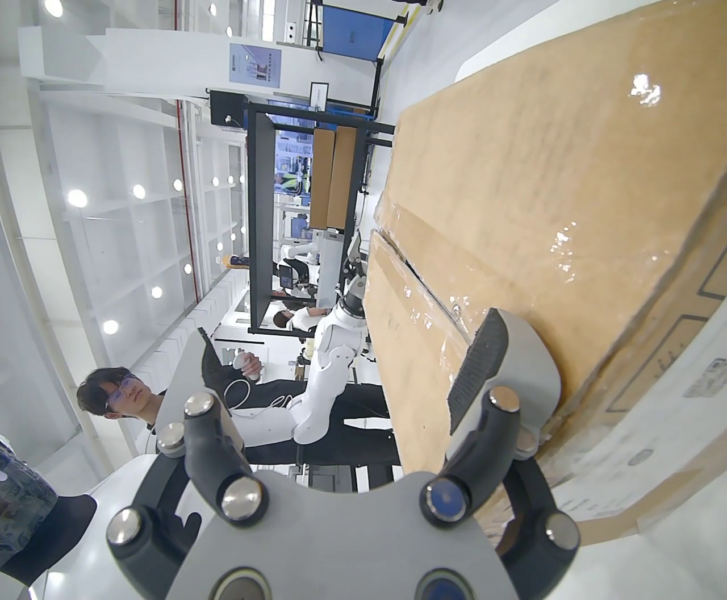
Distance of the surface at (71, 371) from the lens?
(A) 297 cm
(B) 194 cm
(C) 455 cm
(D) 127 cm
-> A
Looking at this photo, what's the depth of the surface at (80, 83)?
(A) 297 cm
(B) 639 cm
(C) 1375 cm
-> A
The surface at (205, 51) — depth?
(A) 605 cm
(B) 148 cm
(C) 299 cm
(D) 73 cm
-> C
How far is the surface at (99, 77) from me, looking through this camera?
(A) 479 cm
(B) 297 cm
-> B
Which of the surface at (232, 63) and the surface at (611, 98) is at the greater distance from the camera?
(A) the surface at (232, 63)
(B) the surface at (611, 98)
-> A
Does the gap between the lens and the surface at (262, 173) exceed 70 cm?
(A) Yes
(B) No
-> A
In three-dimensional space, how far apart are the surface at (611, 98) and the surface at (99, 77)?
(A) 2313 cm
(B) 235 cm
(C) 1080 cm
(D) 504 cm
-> D
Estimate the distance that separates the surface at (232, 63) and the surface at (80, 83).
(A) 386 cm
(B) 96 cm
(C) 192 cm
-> C
